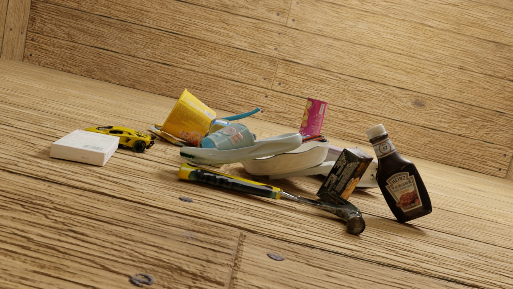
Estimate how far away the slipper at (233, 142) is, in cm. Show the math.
Edge pixels: (182, 157), (299, 133)
Actual size parallel to the image plane ≈ 23.2 cm
Apparent size = √((299 − 182)² + (157 − 133)²) = 119 px
Focal length ≈ 370 px
Depth = focal length × actual size ÷ apparent size = 370 × 23.2 ÷ 119 = 72.1 cm
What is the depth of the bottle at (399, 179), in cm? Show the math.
Edge pixels: (374, 125), (418, 218)
Actual size parallel to the image plane ≈ 20.3 cm
Apparent size = √((418 − 374)² + (218 − 125)²) = 103 px
Depth = focal length × actual size ÷ apparent size = 370 × 20.3 ÷ 103 = 72.9 cm
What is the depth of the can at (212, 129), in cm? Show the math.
Edge pixels: (221, 118), (213, 166)
Actual size parallel to the image plane ≈ 11.2 cm
Apparent size = √((221 − 213)² + (166 − 118)²) = 49 px
Depth = focal length × actual size ÷ apparent size = 370 × 11.2 ÷ 49 = 84.6 cm
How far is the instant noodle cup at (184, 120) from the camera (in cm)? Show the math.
Edge pixels: (200, 100), (176, 137)
Actual size parallel to the image plane ≈ 12.1 cm
Apparent size = √((200 − 176)² + (137 − 100)²) = 44 px
Depth = focal length × actual size ÷ apparent size = 370 × 12.1 ÷ 44 = 101.8 cm
